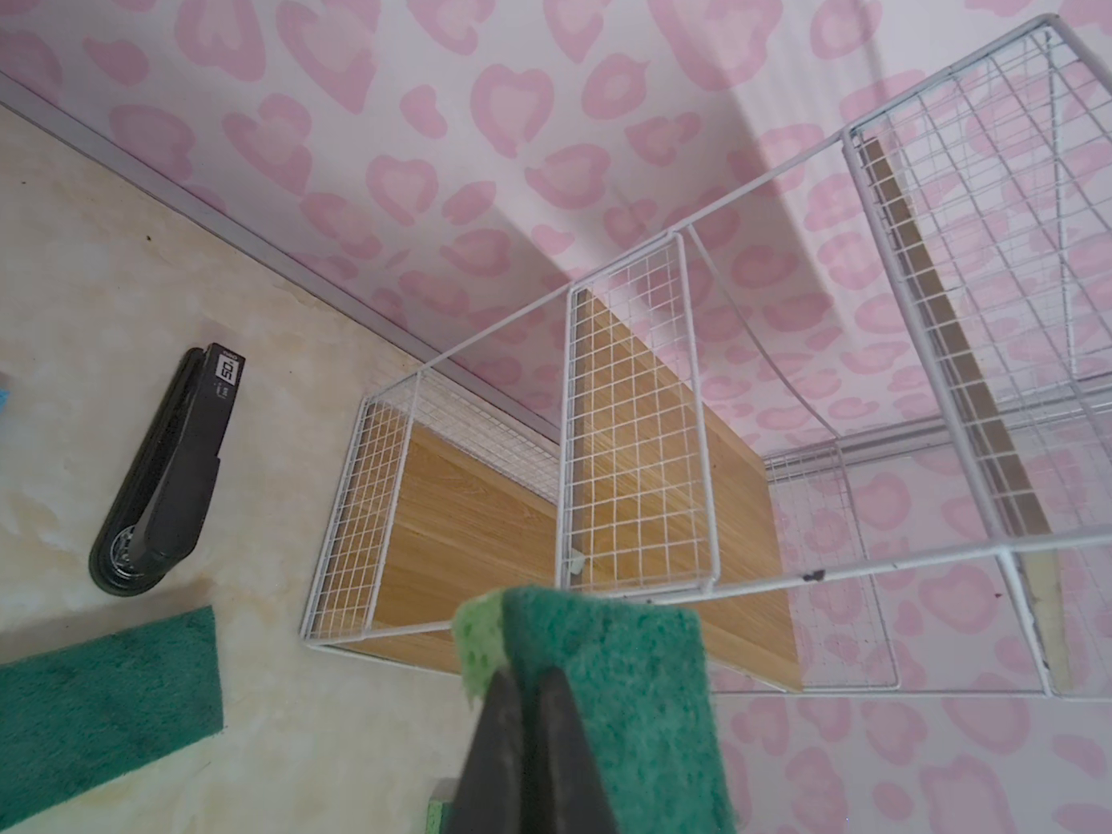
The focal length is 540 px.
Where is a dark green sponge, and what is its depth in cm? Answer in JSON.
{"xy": [66, 718], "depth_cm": 27.8}
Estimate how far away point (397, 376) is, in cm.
53.5
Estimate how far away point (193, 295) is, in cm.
40.5
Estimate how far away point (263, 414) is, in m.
0.421
